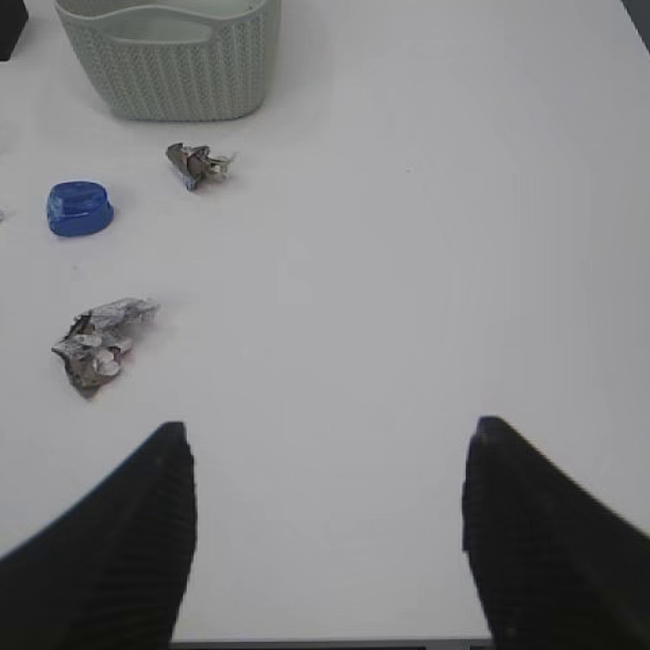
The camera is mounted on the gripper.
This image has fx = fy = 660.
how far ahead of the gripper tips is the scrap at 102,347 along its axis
23.8 centimeters
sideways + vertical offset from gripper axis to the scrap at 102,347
left by 12.4 centimeters / down by 10.9 centimeters
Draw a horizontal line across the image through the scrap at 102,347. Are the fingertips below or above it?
below
